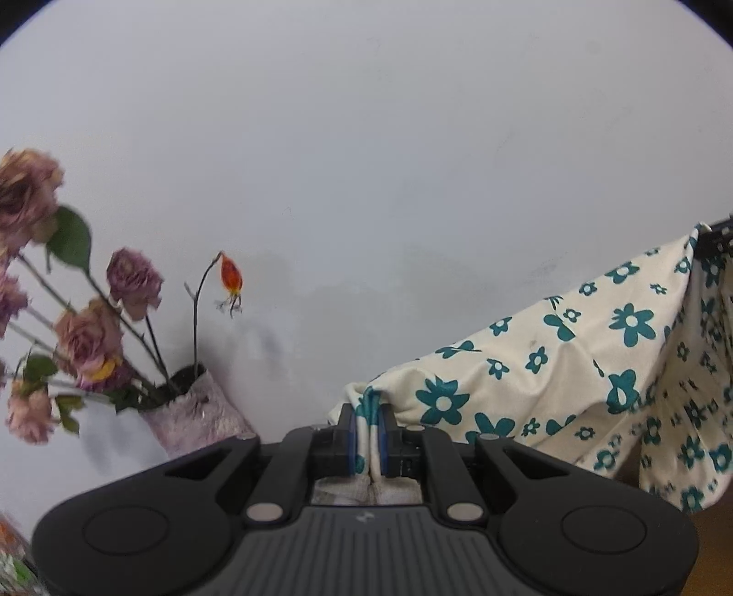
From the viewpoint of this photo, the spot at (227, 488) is 7.0 cm away.
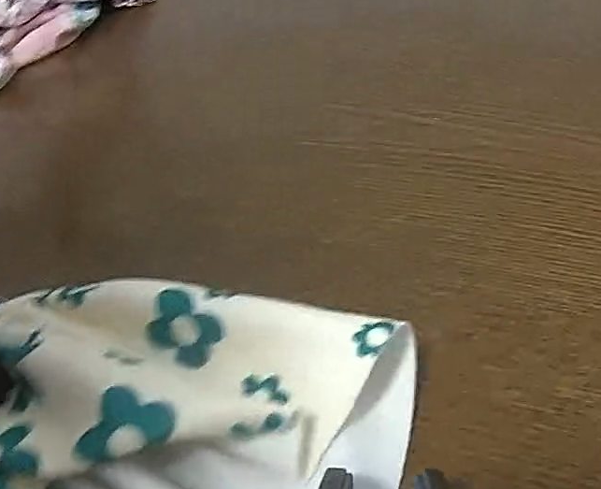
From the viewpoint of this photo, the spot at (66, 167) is 36.0 cm away.
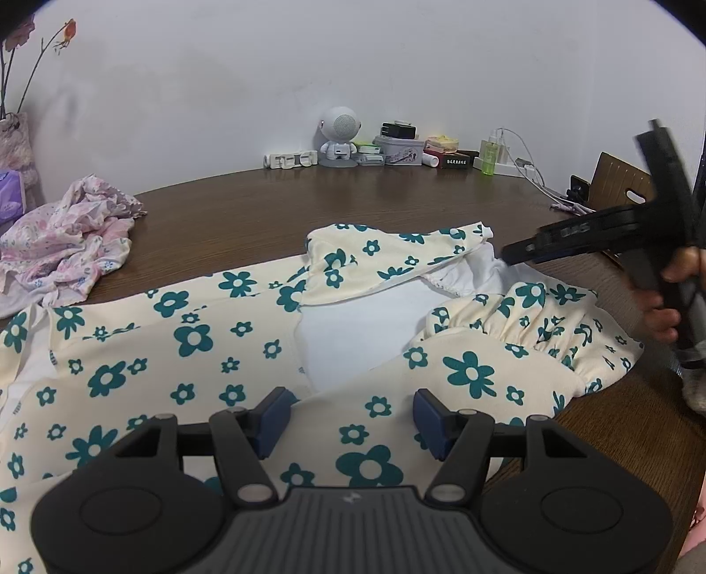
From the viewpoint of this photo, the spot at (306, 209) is 41.0 cm away.
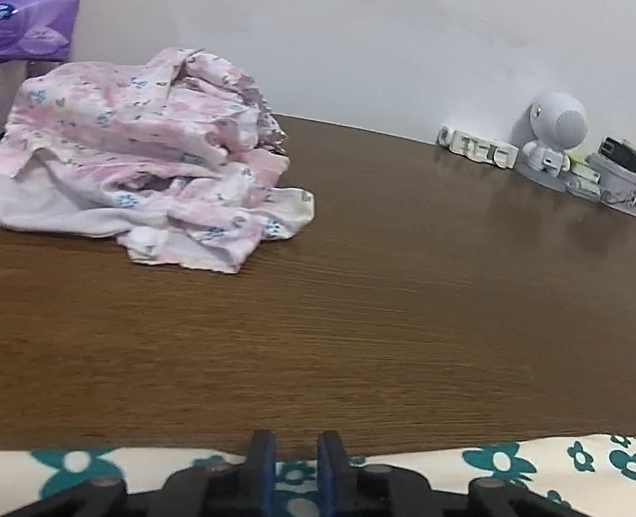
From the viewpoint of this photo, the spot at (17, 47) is 33.4 cm away.
